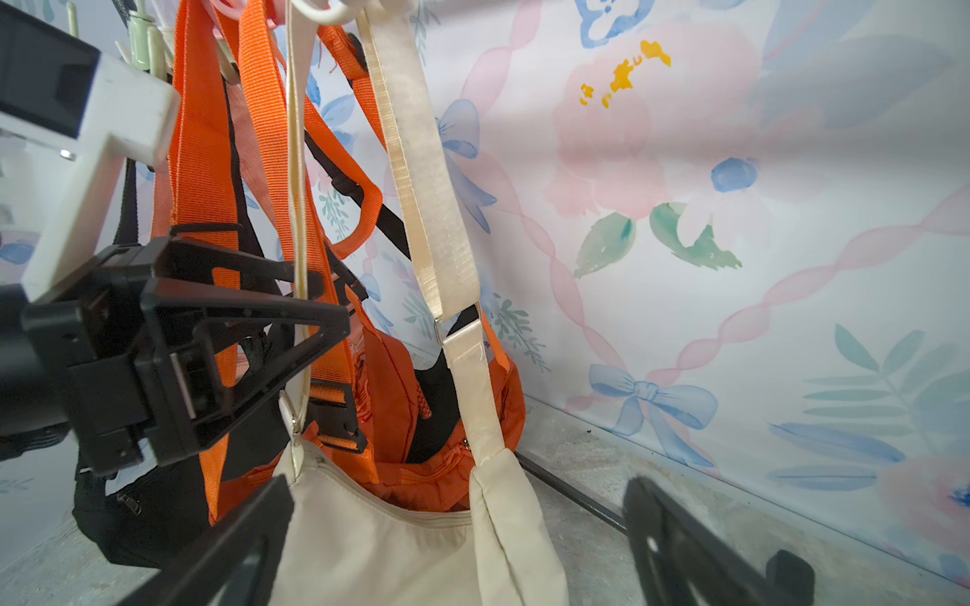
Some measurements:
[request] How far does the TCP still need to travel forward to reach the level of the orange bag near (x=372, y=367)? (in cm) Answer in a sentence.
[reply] Measured along the approach axis, the fingertips are short of the orange bag near (x=372, y=367) by 23.6 cm.
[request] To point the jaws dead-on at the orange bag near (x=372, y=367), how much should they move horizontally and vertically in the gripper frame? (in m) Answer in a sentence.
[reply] In gripper coordinates, pointing the fingers straight at the orange bag near (x=372, y=367) calls for a shift of 0.101 m to the left and 0.134 m down.
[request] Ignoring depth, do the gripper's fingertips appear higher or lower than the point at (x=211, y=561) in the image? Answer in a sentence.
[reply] The gripper's fingertips are higher in the image.
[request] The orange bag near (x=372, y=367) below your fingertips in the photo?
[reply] No.
